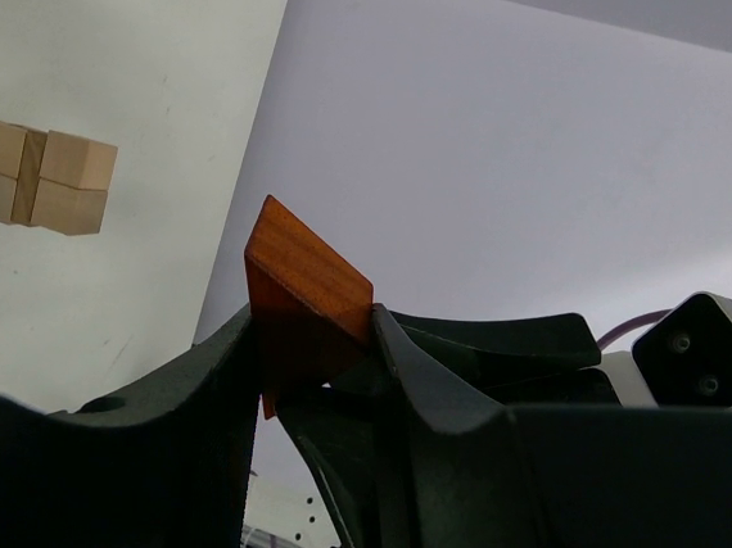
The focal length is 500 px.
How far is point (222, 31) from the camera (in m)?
0.632
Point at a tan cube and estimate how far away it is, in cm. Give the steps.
Pixel: (80, 163)
Edge pixels: (72, 186), (83, 137)
Size in pixels = sqrt((83 - 72)^2 + (186 - 137)^2) = 50 px
Real size: about 3.0 cm
Distance from the camera = focal length * real size / size in pixels = 500 * 3.0 / 50 = 30.0 cm
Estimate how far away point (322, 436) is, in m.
0.137
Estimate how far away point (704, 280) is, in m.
0.758
